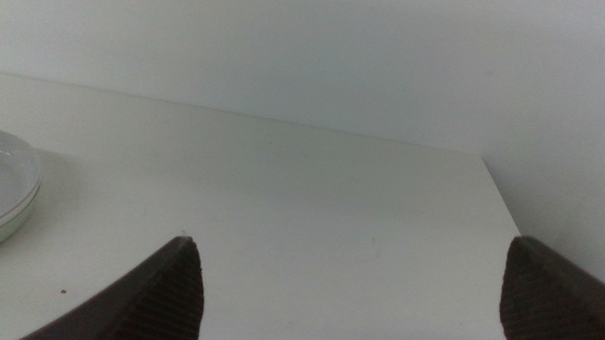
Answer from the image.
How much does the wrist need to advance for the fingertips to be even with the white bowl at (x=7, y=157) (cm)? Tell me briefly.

The approach-axis offset between the TCP and the white bowl at (x=7, y=157) is 31.5 cm.

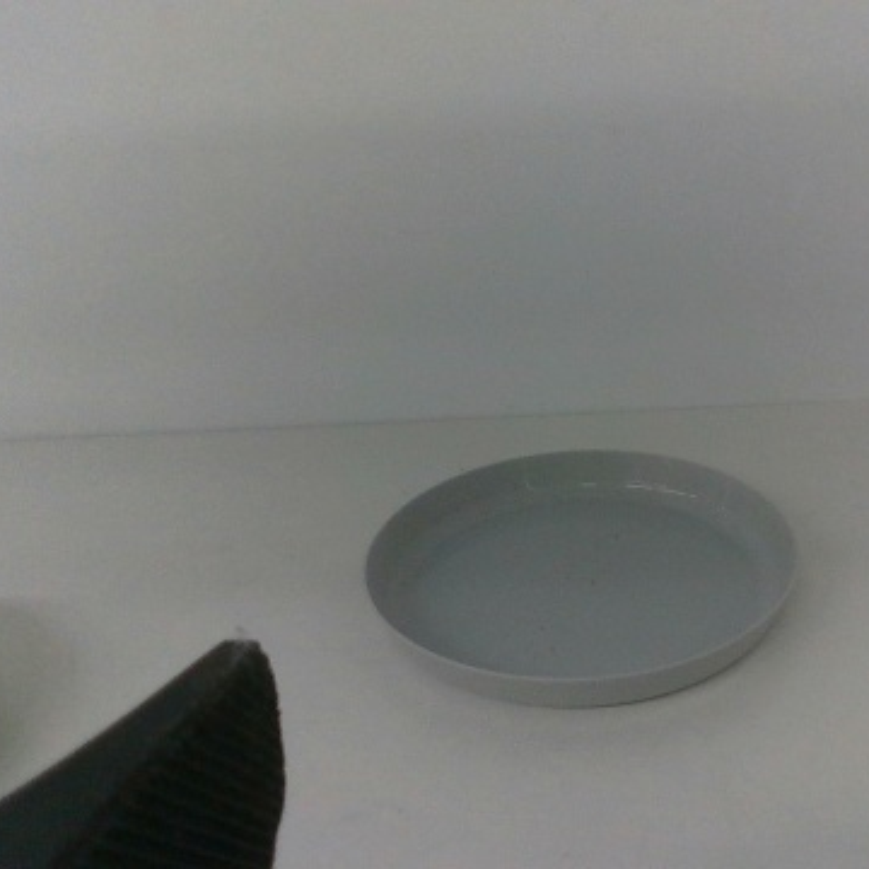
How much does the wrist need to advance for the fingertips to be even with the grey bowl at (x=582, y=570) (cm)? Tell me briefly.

The approach-axis offset between the TCP and the grey bowl at (x=582, y=570) is 34.0 cm.

